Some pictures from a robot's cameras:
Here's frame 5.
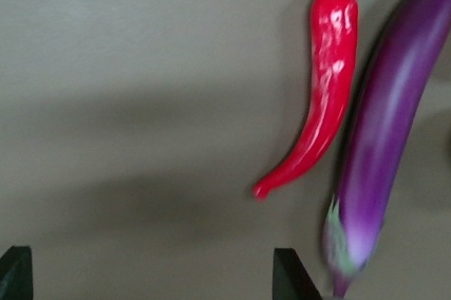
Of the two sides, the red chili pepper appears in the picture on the right.
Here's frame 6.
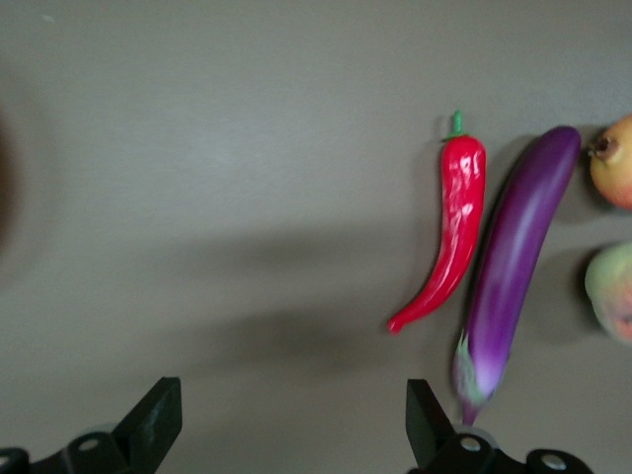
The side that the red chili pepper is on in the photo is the right.
